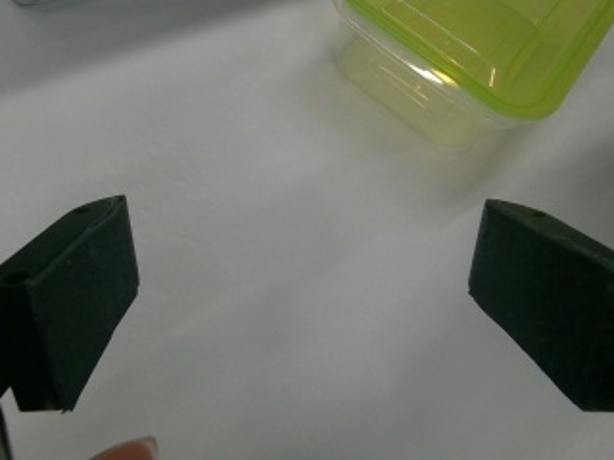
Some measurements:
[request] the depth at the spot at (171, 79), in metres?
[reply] The camera is 0.197 metres from the spot at (171, 79).
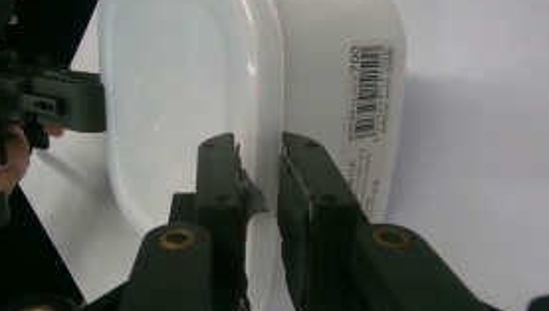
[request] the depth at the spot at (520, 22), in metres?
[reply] The camera is 0.159 metres from the spot at (520, 22).
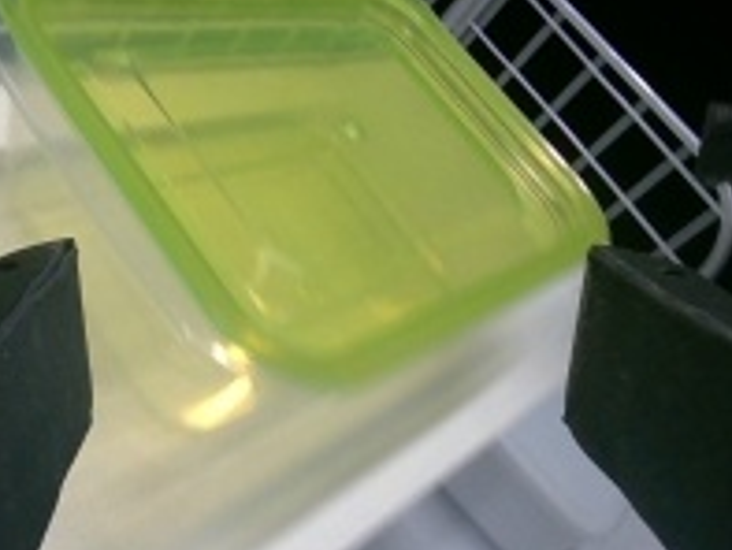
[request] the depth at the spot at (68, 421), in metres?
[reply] The camera is 0.100 metres from the spot at (68, 421).
